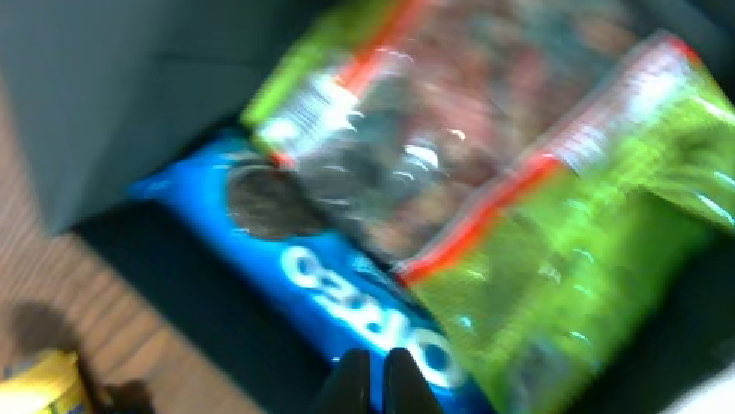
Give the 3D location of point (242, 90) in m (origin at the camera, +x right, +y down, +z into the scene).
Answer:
(-0.052, -0.048, 0.201)

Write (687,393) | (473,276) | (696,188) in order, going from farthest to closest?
(473,276), (696,188), (687,393)

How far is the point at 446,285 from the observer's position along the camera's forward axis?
0.190 meters

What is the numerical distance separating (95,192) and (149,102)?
0.131 feet

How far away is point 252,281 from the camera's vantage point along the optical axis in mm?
199

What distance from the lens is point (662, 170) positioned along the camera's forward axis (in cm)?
15.6

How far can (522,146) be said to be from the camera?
0.172 meters

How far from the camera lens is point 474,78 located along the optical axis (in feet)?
0.565

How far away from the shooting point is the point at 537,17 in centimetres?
16.2

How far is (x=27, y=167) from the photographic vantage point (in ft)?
0.627

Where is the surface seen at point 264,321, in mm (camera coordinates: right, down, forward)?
(-40, 45, 193)

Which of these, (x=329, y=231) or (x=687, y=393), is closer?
(x=687, y=393)

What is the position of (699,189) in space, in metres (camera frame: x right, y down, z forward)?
(0.105, -0.005, 0.151)

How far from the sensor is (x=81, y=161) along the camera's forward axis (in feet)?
0.551

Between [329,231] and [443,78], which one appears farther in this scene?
[329,231]

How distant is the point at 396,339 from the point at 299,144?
0.085m

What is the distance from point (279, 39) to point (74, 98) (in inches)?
3.08

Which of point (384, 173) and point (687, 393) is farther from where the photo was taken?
point (384, 173)

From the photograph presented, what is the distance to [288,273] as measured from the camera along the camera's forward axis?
0.631ft

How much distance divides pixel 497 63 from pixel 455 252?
0.071 metres

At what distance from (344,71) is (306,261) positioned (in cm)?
7.4

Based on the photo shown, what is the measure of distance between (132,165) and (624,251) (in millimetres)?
179

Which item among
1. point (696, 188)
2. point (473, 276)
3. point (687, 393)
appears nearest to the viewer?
point (687, 393)
